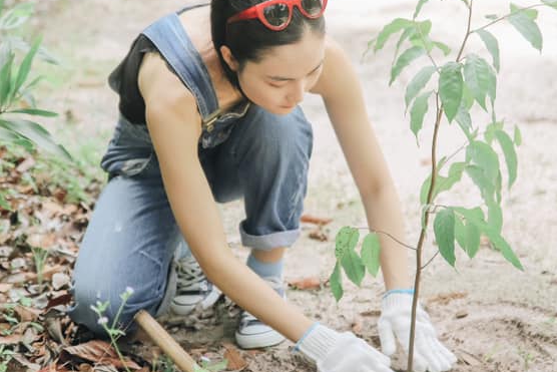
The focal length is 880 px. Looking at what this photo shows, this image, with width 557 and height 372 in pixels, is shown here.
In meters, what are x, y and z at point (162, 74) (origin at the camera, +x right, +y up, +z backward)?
(-0.25, 0.25, -1.93)

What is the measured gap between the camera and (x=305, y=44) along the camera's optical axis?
5.80 ft

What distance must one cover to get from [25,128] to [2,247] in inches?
35.2

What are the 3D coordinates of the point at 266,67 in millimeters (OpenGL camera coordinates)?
(-23, 241, -1783)

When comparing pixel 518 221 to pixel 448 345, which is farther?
pixel 518 221

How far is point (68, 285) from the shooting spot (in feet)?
7.79

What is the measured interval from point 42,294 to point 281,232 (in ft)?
2.16

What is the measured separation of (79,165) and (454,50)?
1.95 m

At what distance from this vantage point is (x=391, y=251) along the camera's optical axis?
212 cm

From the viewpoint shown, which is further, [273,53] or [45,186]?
[45,186]

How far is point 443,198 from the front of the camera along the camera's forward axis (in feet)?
9.80

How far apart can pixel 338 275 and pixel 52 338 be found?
78cm

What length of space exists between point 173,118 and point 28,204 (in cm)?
105

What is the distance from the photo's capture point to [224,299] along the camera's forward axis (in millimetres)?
2398

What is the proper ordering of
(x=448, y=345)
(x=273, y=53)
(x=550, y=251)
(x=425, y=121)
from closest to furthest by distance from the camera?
(x=273, y=53), (x=448, y=345), (x=550, y=251), (x=425, y=121)

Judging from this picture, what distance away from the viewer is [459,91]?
152 cm

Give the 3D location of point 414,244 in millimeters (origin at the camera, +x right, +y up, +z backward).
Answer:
(401, -171, -2612)

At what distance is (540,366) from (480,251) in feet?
2.01

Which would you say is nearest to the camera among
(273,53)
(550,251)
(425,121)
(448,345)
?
(273,53)

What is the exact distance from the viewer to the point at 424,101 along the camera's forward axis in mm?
1580

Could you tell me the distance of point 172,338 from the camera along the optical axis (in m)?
2.15

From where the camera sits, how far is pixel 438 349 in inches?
78.4

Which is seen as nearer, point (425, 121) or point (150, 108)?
point (150, 108)
